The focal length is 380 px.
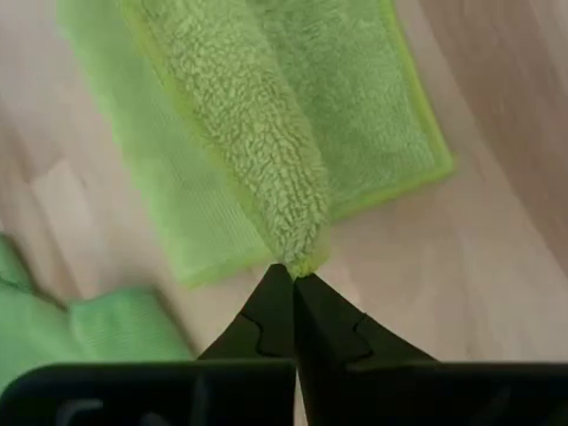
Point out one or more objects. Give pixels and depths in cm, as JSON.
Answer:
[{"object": "table", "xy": [512, 237], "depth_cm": 14.7}]

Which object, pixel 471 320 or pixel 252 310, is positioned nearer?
pixel 252 310

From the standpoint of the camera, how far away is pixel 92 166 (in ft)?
0.72

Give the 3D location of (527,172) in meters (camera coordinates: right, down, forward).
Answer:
(0.086, -0.015, 0.141)

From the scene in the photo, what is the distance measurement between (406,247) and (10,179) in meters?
0.26

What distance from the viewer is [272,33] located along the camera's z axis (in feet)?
0.52

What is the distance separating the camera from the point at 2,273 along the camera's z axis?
10.28 inches

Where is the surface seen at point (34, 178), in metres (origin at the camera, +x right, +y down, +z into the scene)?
(-0.165, -0.023, 0.241)

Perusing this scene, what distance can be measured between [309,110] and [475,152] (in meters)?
0.07

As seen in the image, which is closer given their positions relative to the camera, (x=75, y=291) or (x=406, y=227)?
(x=406, y=227)

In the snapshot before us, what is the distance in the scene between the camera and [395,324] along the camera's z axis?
0.17 metres

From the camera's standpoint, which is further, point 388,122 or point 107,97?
point 107,97

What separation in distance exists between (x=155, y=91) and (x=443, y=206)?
0.14m

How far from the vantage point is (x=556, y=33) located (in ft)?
0.43

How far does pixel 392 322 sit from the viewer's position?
0.564 feet

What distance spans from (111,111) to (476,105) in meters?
0.18

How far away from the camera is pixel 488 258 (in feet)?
0.50

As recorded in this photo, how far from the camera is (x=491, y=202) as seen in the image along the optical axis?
14.7cm
